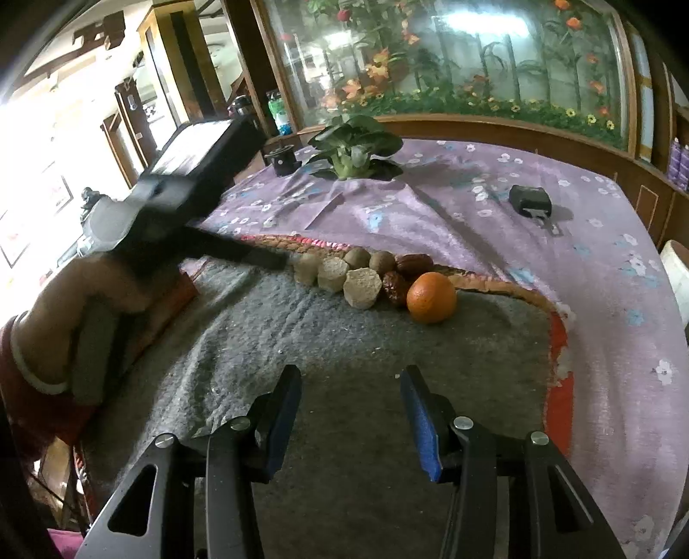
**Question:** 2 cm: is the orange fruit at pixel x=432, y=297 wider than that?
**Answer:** yes

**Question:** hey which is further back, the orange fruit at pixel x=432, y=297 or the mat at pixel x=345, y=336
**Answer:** the mat

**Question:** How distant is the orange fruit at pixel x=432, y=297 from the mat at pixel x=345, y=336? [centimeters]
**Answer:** approx. 6.9 cm

